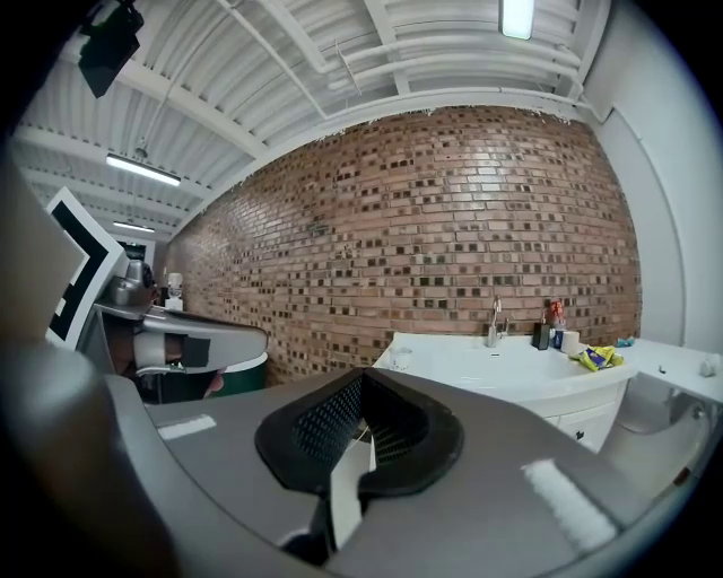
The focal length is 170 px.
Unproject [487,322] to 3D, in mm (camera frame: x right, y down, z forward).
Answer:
(654, 197, 767)

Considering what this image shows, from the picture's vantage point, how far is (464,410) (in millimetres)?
57

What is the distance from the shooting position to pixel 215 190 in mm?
2137

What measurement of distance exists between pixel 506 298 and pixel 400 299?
1.908ft

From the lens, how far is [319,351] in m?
1.12

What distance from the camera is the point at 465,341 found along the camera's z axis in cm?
77.3

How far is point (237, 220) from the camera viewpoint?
1660 mm

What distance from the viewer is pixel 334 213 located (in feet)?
3.77

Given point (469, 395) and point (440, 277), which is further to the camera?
point (440, 277)

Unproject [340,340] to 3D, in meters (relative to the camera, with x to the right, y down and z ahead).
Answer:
(-0.146, 0.362, 1.067)

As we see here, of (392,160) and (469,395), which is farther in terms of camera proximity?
(392,160)

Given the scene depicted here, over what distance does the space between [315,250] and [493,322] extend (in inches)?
46.06

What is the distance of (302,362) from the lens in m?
1.17

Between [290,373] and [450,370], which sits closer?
[450,370]

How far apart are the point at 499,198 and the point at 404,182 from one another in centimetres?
58.6

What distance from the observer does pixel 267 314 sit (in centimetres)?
133.6

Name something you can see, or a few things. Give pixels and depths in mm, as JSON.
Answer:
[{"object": "cup", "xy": [400, 356], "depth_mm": 495}]

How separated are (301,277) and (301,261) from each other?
0.12m
